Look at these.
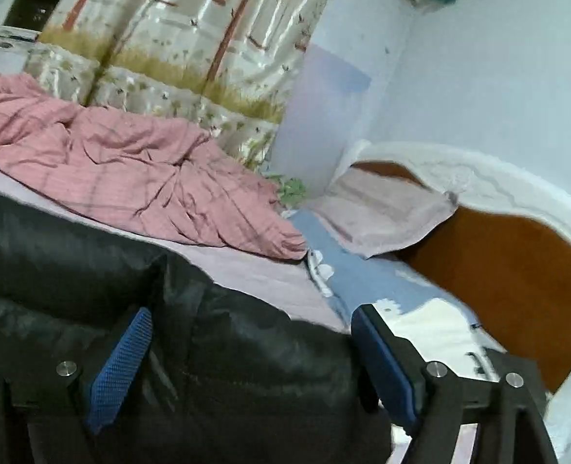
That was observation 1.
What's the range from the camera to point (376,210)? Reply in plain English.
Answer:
The range from the camera to point (376,210) is 0.968 metres.
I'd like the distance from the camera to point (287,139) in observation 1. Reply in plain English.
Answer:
The camera sees point (287,139) in observation 1 at a depth of 1.422 metres.
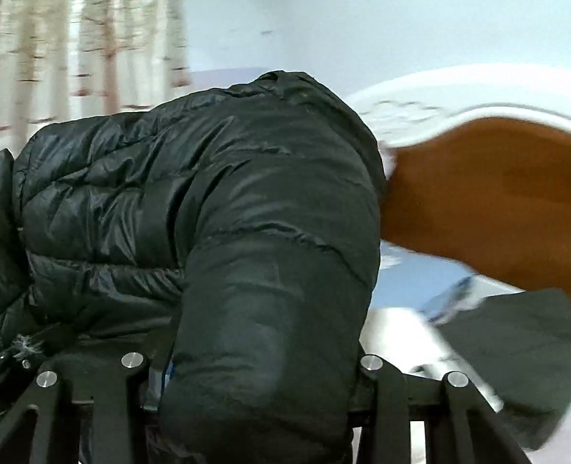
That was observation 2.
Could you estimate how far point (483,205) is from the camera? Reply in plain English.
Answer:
Point (483,205) has a depth from the camera of 0.545 metres.
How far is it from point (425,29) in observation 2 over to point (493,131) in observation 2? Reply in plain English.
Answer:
The straight-line distance between point (425,29) in observation 2 and point (493,131) in observation 2 is 0.354 metres.
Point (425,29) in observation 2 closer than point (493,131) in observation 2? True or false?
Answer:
false
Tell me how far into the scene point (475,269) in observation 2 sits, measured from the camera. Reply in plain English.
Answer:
The range from the camera to point (475,269) in observation 2 is 0.588 metres.
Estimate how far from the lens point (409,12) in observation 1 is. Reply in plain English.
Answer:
The range from the camera to point (409,12) in observation 1 is 1.340 metres.
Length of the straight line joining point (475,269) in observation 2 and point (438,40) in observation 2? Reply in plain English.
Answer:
The vector from point (475,269) in observation 2 to point (438,40) in observation 2 has a length of 0.570 metres.
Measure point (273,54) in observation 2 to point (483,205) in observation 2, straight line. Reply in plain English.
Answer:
The estimated distance from point (483,205) in observation 2 to point (273,54) in observation 2 is 1.285 metres.
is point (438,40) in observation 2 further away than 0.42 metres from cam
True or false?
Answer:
true
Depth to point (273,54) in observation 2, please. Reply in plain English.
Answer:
From the lens, point (273,54) in observation 2 is about 1.365 metres away.
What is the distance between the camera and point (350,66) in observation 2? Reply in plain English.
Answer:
The distance from the camera to point (350,66) in observation 2 is 0.939 metres.
